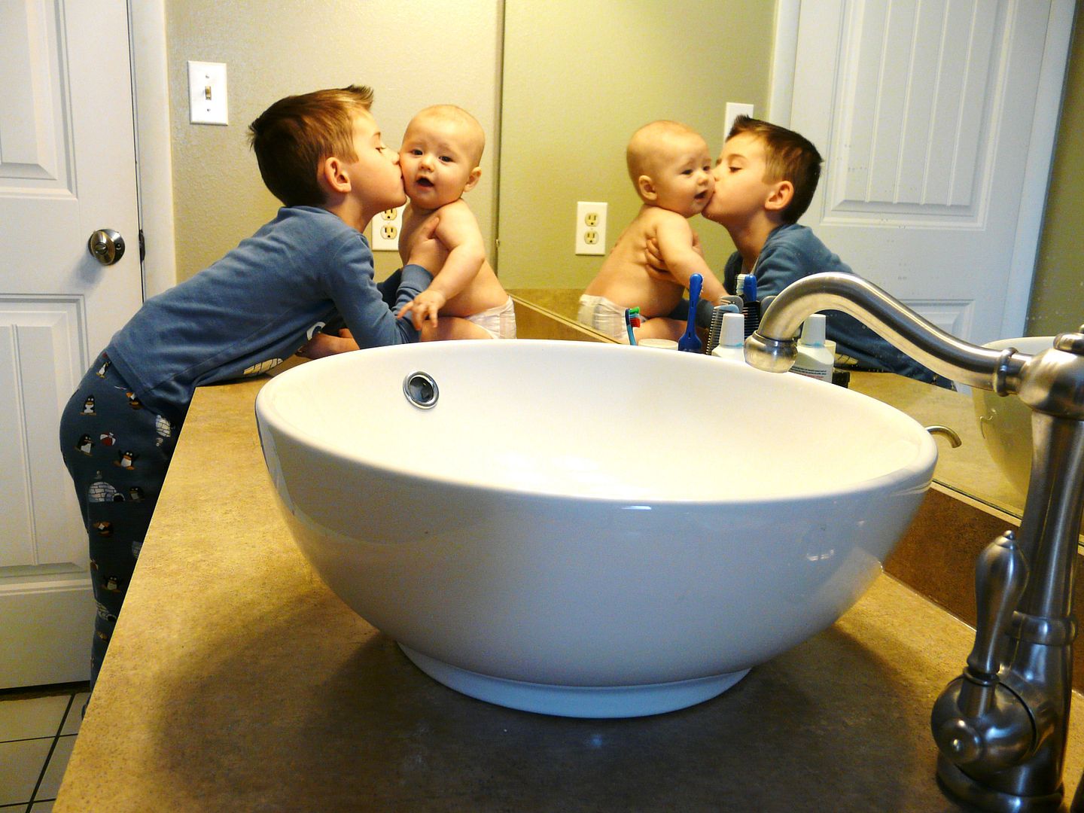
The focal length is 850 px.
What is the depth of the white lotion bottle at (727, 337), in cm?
83.7
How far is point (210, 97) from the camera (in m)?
1.725
